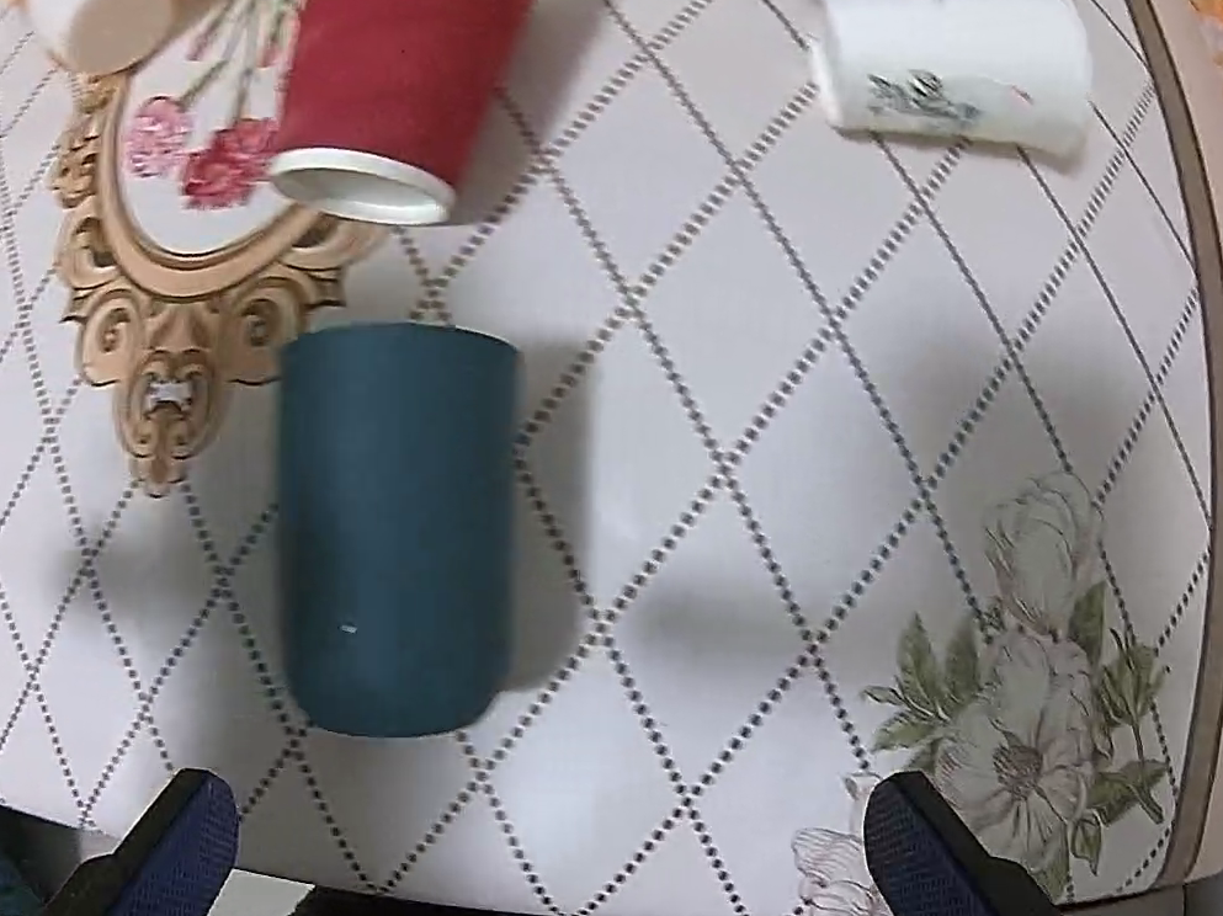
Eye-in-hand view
On screen, relative to the dark teal cup located at 398,537, is the white printed cup located at 956,63 up or down?
a: up
b: down
a
Along the horizontal axis of the image, is the red ribbed paper cup located at 408,51 left or right of the white printed cup located at 956,63?
a: right
b: left
b
Would you say the dark teal cup located at 398,537 is narrower than 3.2 centimeters?
a: Yes
b: No
b
To reach the dark teal cup located at 398,537, does the white printed cup located at 956,63 need to go left or right, judging by the image?
a: right
b: left
b
in the picture, is the red ribbed paper cup located at 408,51 down or up relative to the dark teal cup located at 398,537?
a: up
b: down
a
